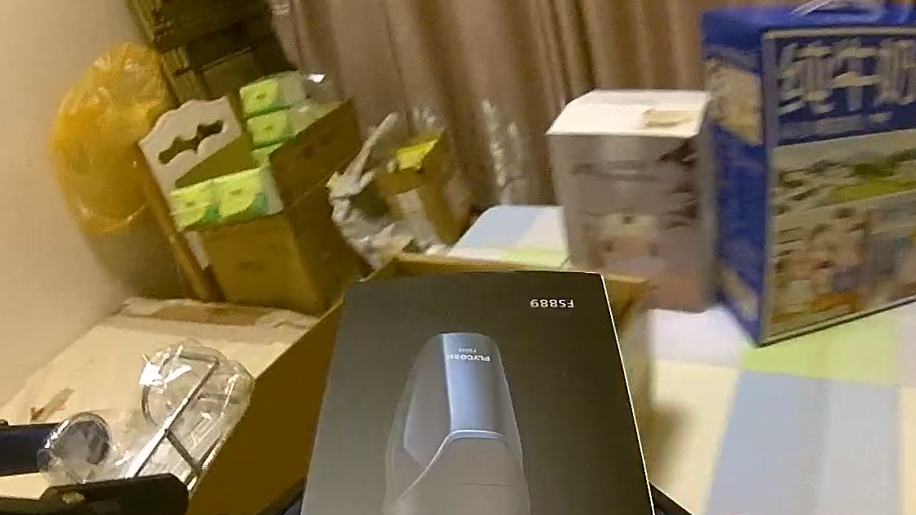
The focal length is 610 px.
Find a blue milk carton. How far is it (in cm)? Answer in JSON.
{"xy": [832, 109], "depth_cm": 38.0}
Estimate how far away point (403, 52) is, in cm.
162.0
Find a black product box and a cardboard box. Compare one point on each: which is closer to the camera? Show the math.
Black product box: at (478, 504), depth ≈ 11.1 cm
Cardboard box: at (623, 150), depth ≈ 49.3 cm
Depths: 11.1 < 49.3
Answer: black product box
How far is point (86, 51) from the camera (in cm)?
129.1
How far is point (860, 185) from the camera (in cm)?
41.8
